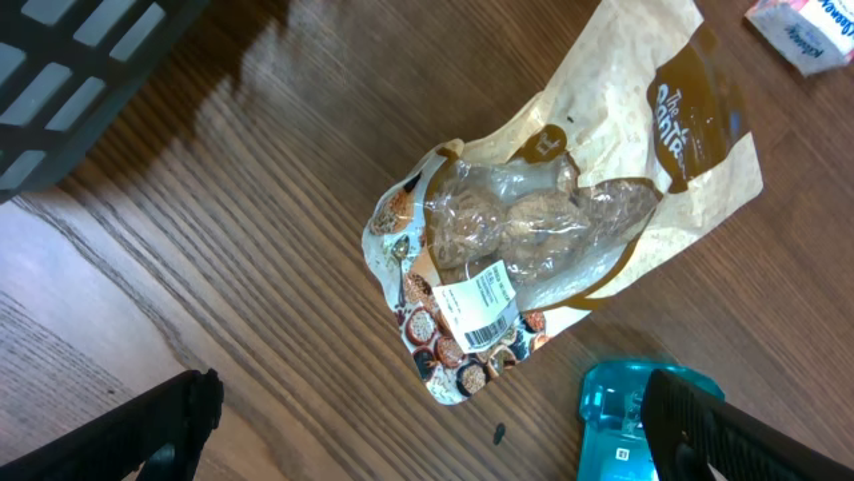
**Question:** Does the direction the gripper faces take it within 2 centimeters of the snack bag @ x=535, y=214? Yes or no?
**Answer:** no

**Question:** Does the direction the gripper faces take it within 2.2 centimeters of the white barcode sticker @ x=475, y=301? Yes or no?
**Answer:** no

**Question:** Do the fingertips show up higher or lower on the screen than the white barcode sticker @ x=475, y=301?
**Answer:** lower

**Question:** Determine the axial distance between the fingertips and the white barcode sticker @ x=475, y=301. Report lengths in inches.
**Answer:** approximately 4.3 inches

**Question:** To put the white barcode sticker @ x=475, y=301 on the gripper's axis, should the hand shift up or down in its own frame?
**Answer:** down

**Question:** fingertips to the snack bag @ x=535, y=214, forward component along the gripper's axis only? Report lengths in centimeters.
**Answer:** approximately 12.3 centimeters

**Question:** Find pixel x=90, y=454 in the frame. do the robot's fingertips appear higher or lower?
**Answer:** higher

